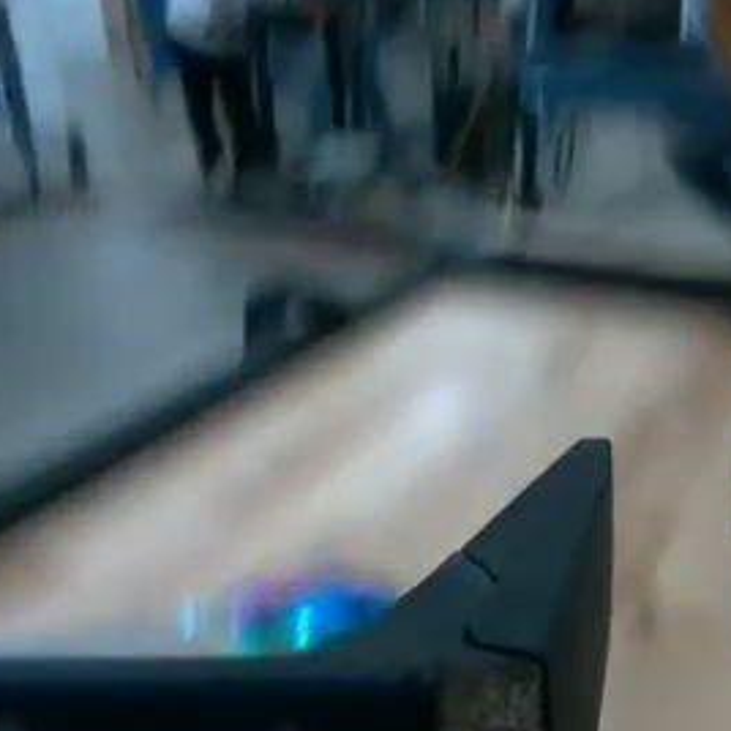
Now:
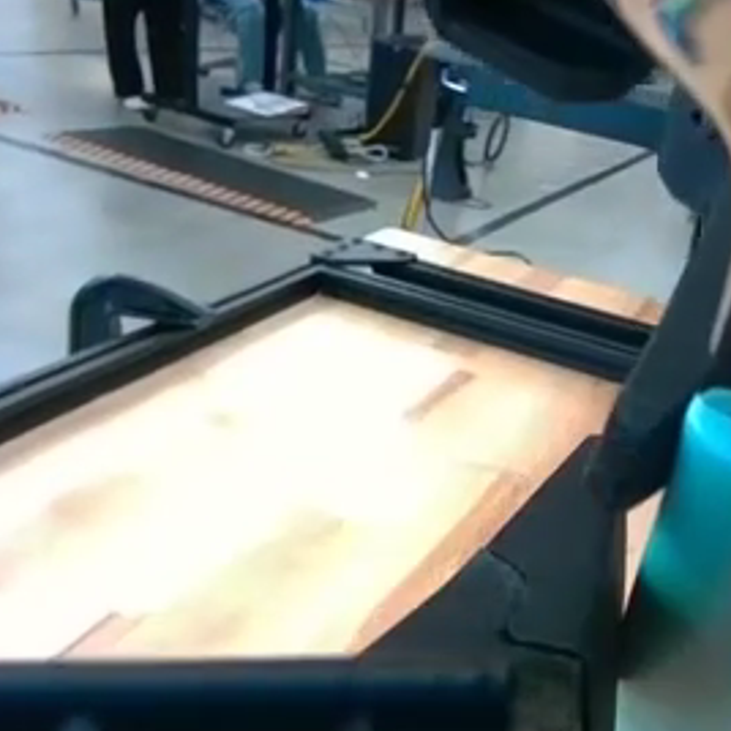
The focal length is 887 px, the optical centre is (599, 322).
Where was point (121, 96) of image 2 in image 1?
[208, 178]
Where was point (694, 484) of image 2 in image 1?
moved
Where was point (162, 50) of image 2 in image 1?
[240, 129]
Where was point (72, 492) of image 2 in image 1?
[279, 456]
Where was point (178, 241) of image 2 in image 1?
hidden
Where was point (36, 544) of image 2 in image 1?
[262, 495]
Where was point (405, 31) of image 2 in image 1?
[462, 74]
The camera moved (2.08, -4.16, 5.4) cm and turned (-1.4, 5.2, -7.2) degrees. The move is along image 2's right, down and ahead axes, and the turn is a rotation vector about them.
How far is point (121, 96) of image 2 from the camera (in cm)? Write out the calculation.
Same point in image 1: (208, 178)
Lens distortion: small
With the camera's turn undone = (208, 178) rotated by (1.4, -5.2, 7.2) degrees = (130, 93)
Shift in x = 130 - 121 = 9 px, too small to triangulate
Estimated depth ≈ 415.6 cm
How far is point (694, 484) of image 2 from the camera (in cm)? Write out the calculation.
Same point in image 1: it moved, so can't triangulate
Estimated depth ≈ 8.0 cm
